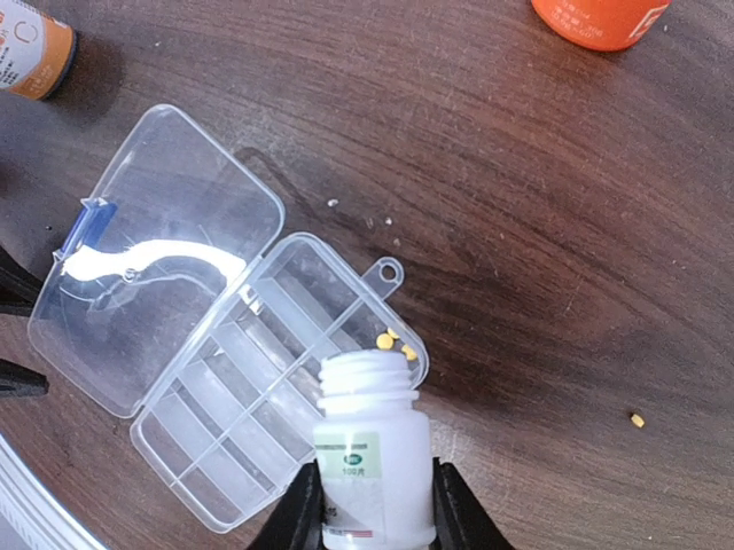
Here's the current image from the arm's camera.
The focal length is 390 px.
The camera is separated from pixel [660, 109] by 114 mm.
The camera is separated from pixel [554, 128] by 123 mm.
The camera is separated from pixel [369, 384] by 85 mm.
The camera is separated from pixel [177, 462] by 157 mm.
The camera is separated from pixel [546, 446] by 129 mm.
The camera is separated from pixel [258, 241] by 145 mm.
